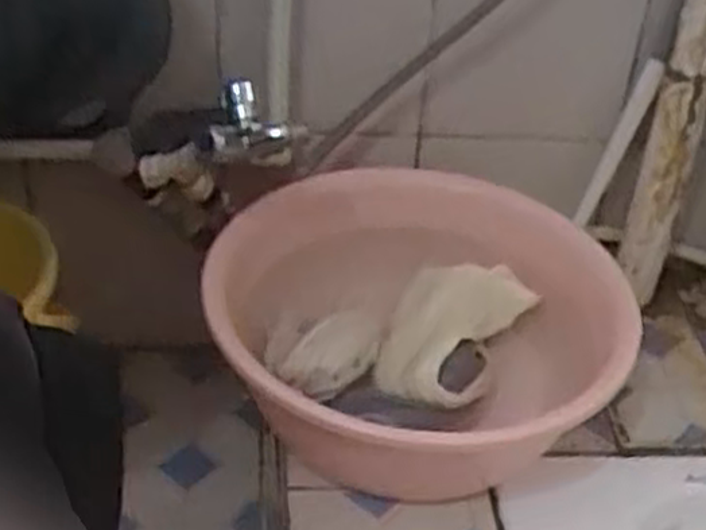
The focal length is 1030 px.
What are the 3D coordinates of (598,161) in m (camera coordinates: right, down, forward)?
(0.246, -0.104, 1.037)

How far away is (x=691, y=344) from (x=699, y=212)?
0.189m

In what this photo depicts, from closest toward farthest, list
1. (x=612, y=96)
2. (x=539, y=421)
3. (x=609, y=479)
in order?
(x=539, y=421), (x=609, y=479), (x=612, y=96)

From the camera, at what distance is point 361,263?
3.156 feet

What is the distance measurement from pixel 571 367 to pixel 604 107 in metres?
0.306

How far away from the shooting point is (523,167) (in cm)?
106.5

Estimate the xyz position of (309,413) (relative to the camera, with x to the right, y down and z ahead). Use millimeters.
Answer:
(-33, 111, 774)

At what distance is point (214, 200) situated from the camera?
2.992 ft

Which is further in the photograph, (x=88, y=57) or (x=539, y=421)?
(x=88, y=57)

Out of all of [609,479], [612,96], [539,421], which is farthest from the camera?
[612,96]

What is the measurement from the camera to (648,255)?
1.052 m

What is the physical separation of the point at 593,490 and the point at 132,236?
18.80 inches

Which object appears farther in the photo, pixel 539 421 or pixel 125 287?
pixel 125 287

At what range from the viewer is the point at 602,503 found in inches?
34.73

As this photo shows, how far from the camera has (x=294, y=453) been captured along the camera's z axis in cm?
84.5

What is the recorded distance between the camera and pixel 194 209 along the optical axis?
3.029 feet

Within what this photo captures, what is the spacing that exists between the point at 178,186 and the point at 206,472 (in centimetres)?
30.7

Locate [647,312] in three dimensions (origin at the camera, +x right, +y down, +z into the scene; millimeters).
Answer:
(301, 48, 1064)

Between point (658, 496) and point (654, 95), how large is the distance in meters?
0.368

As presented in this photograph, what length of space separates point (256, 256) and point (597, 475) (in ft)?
1.182

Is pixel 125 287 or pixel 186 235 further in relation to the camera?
pixel 125 287

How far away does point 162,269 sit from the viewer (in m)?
0.996

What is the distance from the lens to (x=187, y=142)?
85.5 centimetres
